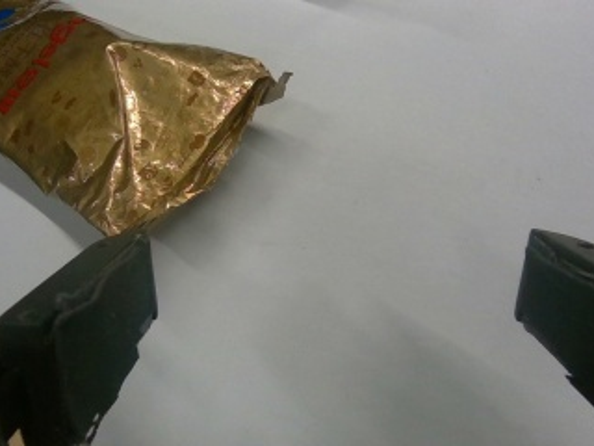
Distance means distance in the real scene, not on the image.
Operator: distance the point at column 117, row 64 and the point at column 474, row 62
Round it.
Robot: It comes to 16 centimetres.
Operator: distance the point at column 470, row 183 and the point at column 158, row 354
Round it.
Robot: It comes to 13 centimetres.
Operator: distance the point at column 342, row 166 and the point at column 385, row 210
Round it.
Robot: It comes to 3 centimetres.
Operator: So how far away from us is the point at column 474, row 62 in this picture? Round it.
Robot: The point at column 474, row 62 sits about 20 centimetres away.
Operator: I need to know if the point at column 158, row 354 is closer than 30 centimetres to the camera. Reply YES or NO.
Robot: YES
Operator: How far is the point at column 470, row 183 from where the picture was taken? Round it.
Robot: About 16 centimetres from the camera.
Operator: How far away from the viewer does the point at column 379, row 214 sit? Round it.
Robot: 16 centimetres, roughly.
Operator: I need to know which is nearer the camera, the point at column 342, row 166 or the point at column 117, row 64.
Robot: The point at column 117, row 64 is closest.
